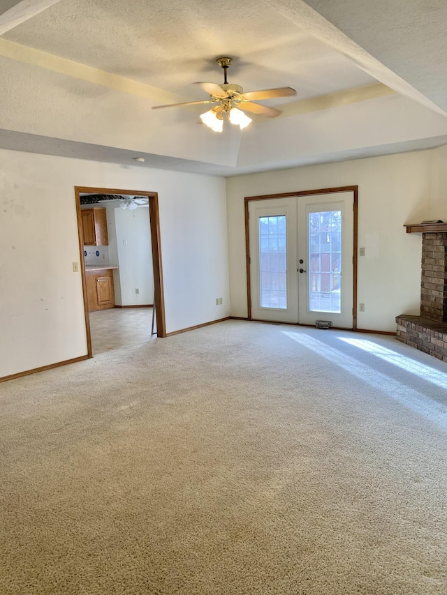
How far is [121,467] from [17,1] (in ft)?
8.02

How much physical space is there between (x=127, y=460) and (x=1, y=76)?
2.96m

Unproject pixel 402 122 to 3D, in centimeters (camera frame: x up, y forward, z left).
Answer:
(189, 442, -193)

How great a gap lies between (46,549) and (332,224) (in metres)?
5.14

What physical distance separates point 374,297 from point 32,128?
14.9ft

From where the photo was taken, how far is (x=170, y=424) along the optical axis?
318cm

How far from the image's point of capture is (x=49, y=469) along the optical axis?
262 centimetres

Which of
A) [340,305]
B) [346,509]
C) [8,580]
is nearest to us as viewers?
[8,580]

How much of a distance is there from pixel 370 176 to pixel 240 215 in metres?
2.18

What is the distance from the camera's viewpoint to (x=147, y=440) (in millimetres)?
2941

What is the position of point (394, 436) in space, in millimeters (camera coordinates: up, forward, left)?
(-968, 2855, -1194)

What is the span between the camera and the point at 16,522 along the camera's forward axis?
2123 millimetres

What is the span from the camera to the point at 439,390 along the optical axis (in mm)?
3609

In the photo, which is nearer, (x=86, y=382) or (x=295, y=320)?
(x=86, y=382)

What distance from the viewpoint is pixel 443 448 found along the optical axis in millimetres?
2676

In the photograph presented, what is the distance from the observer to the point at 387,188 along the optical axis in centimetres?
538

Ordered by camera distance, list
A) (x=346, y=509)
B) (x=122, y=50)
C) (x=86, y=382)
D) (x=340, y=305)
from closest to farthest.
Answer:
1. (x=346, y=509)
2. (x=122, y=50)
3. (x=86, y=382)
4. (x=340, y=305)

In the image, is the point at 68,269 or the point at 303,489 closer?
the point at 303,489

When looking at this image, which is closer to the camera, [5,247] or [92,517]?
[92,517]

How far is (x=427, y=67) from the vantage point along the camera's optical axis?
233 cm

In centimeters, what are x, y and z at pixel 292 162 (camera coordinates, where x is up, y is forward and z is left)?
(187, 569, -96)

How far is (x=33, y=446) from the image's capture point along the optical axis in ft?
9.57

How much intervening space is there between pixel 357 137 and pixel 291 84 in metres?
1.12
